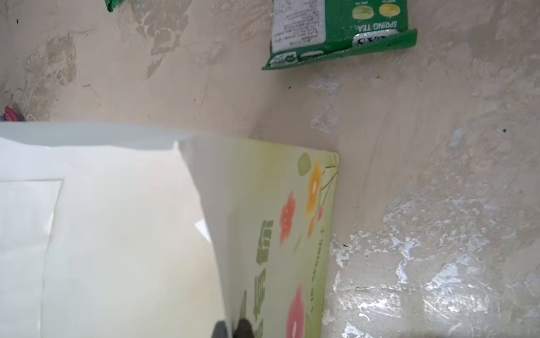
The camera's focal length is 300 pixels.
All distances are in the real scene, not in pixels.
Measure the straight-line distance from the point at (178, 107) to the point at (14, 293). Use a full sentence.
Answer:
The direct distance between the point at (178, 107) and the point at (14, 293) works out to 27.3 cm.
Order the point at (14, 293) and the point at (329, 124) by distance to the camera: which is closest? Use a full sentence.
Answer:
Between the point at (14, 293) and the point at (329, 124), the lens is nearest to the point at (14, 293).
Measure the straight-line distance from the point at (329, 124) to the point at (423, 243). Use a full sentence.
Answer:
The vector from the point at (329, 124) to the point at (423, 243) has a length of 13.6 cm.
